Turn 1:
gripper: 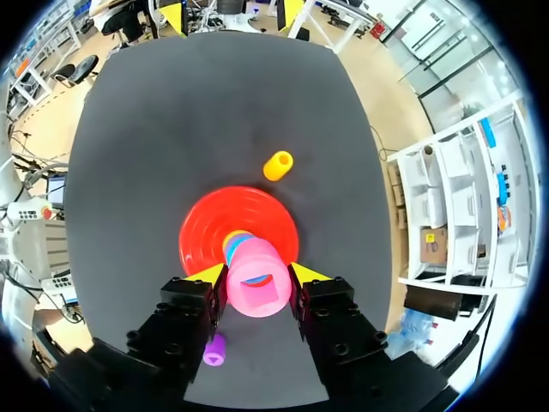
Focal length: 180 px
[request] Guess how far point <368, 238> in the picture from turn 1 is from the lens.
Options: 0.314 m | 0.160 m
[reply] 0.314 m
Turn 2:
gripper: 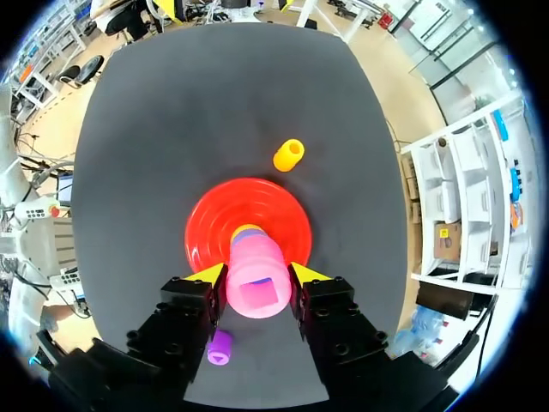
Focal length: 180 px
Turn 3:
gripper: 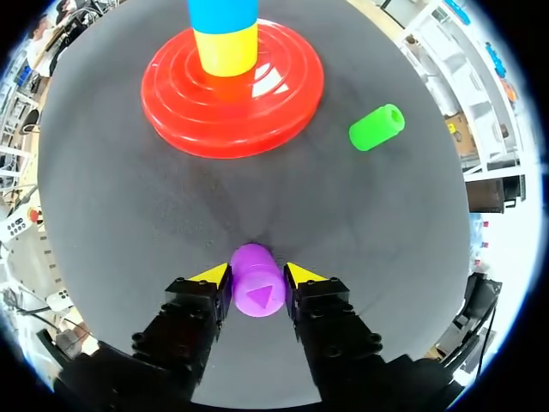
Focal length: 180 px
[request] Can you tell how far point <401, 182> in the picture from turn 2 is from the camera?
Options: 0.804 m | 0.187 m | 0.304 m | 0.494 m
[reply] 0.304 m
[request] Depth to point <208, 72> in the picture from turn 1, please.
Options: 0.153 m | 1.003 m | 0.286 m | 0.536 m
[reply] 0.286 m
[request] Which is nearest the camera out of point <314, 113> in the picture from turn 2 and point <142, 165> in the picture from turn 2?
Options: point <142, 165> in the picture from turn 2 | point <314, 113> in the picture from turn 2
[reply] point <142, 165> in the picture from turn 2
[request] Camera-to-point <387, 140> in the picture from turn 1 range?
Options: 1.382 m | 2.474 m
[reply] 1.382 m
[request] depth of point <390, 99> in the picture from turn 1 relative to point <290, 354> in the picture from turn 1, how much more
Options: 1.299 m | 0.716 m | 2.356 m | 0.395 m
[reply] 1.299 m
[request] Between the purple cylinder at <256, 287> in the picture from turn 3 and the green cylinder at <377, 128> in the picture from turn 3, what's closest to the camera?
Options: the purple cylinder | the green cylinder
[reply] the purple cylinder
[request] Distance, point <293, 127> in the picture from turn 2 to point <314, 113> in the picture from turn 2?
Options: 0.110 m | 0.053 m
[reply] 0.053 m
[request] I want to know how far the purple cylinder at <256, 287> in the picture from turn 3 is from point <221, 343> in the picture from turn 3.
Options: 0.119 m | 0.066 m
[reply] 0.119 m
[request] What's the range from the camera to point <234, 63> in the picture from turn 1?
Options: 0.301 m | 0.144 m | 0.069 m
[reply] 0.301 m
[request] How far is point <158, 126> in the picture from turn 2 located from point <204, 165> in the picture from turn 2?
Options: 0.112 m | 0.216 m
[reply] 0.112 m
